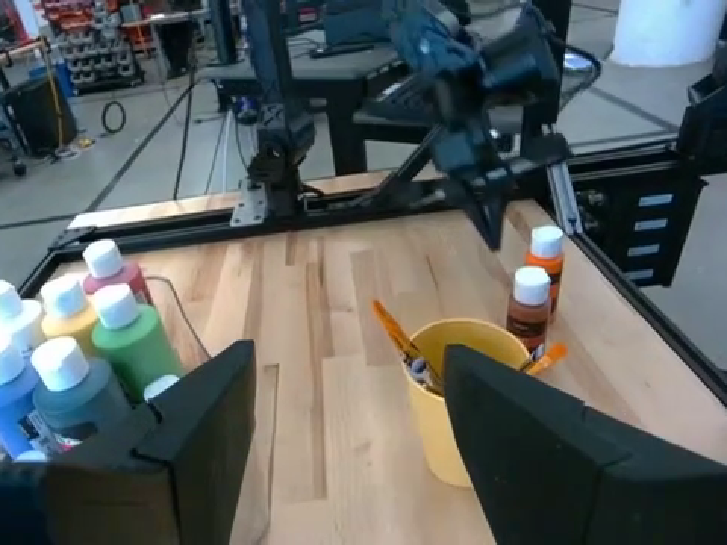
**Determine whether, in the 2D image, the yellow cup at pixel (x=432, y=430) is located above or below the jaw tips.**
Below

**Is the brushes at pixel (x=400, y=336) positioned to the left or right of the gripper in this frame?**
Right

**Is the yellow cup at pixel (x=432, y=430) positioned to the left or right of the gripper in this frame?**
Right

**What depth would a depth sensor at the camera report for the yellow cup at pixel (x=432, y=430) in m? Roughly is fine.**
0.34 m

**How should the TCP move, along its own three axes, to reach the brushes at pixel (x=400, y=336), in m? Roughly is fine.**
Right 0.04 m, down 0.08 m, forward 0.16 m

